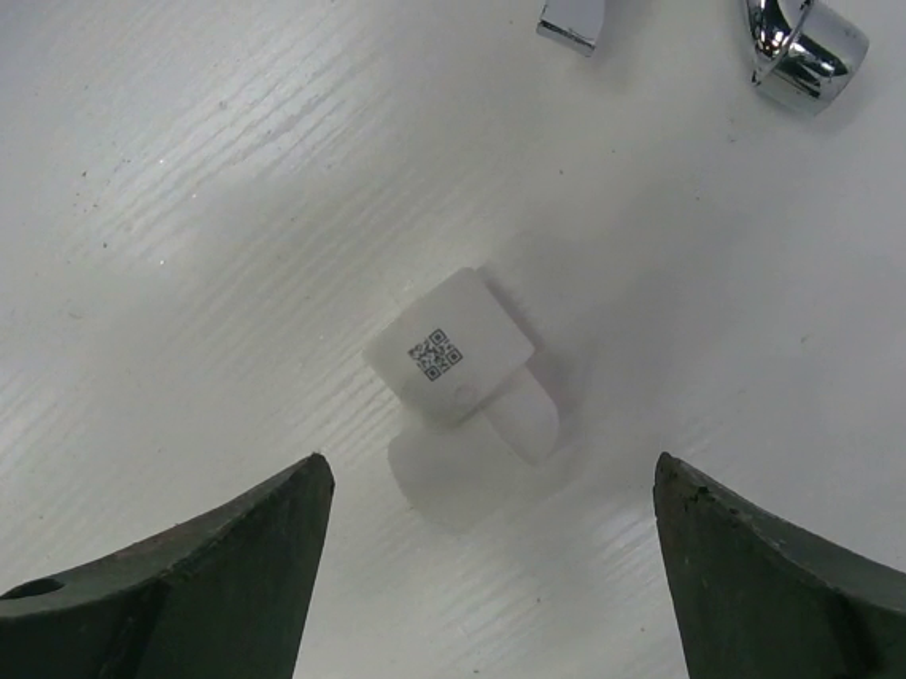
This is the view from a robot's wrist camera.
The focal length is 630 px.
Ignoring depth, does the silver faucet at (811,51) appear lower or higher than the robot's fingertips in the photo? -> Higher
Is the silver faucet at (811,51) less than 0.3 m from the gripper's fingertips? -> Yes
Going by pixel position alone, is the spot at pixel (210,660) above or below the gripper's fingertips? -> Below
